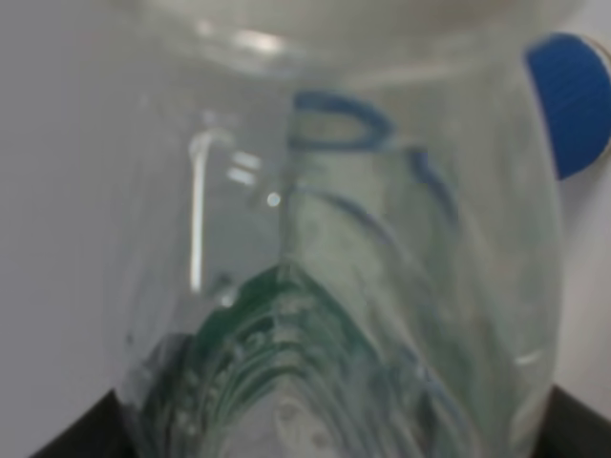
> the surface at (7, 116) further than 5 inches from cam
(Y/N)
Y
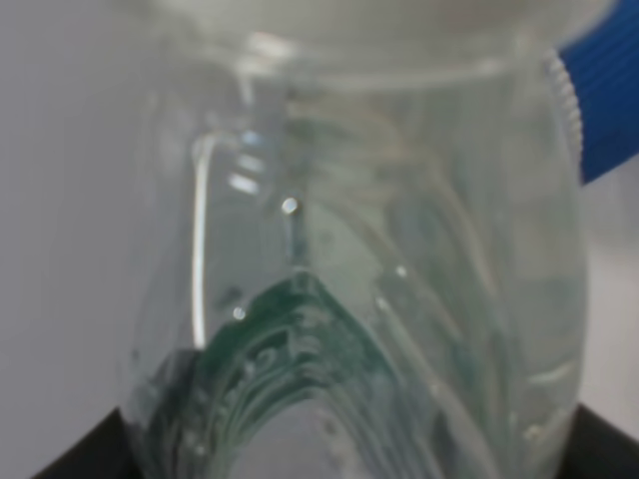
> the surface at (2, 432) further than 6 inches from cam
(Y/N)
Y
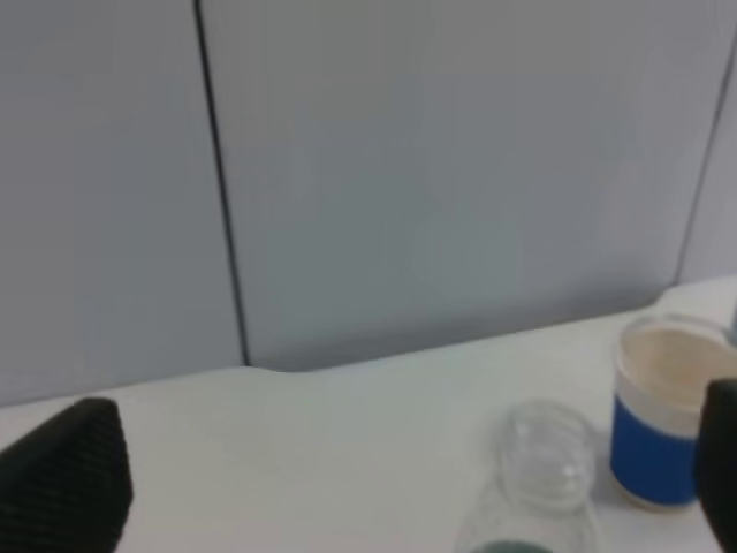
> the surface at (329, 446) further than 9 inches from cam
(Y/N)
Y
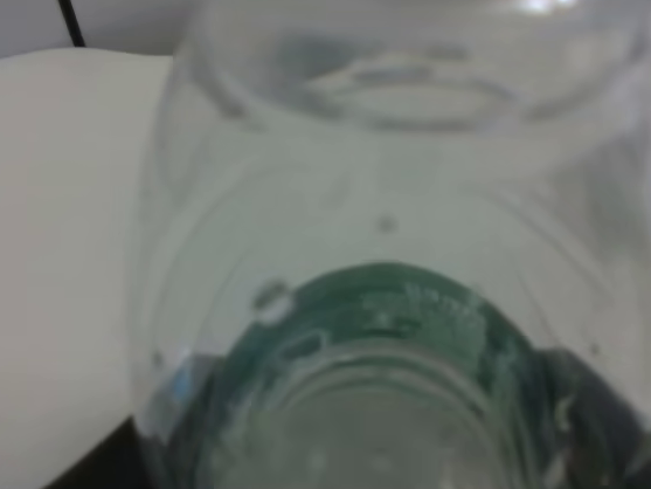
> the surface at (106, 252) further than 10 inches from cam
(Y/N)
N
